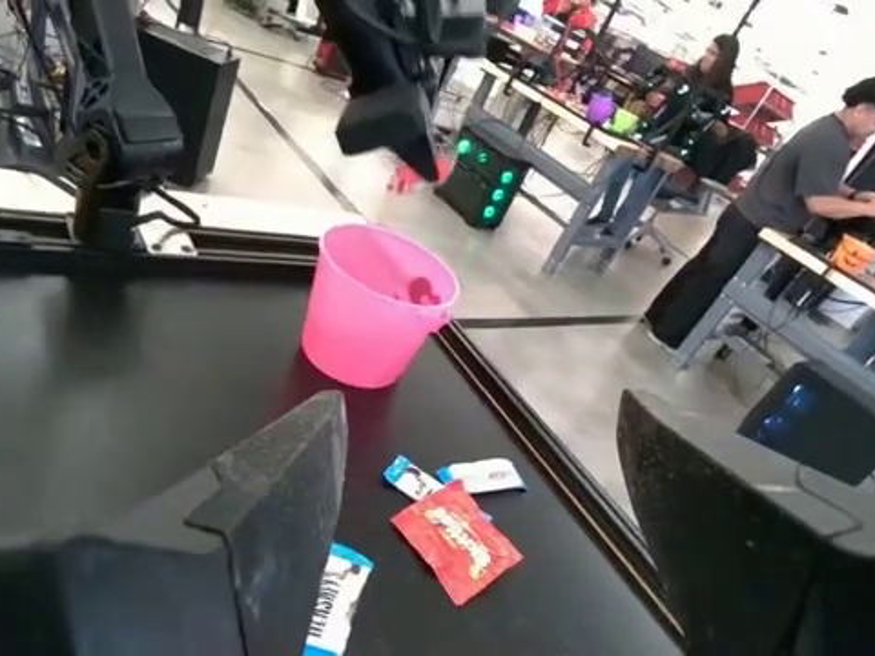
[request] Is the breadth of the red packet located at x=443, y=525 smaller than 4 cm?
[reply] No.
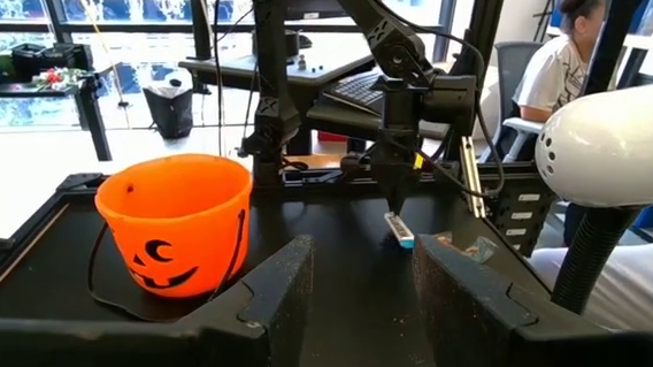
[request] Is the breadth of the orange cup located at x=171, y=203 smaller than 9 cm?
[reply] No.
